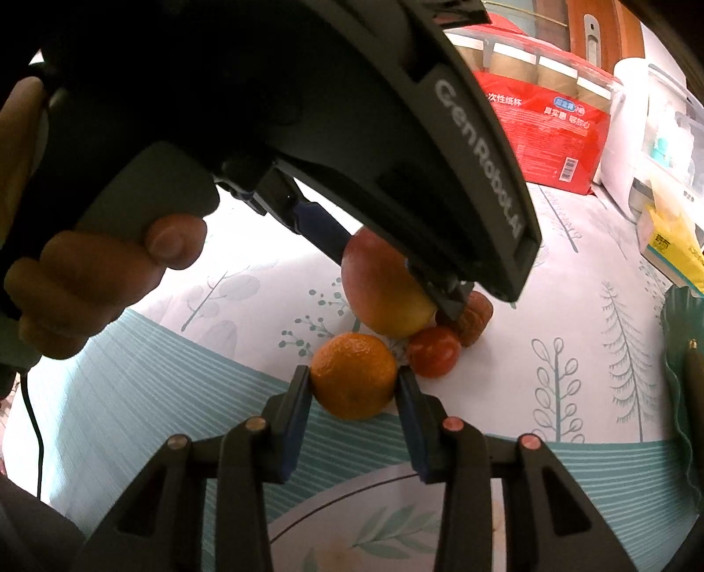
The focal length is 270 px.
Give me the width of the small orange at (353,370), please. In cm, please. The physical width of the small orange at (353,370) comes out to 3.7 centimetres.
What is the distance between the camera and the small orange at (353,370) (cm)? The camera is separated from the small orange at (353,370) by 10.6 centimetres.
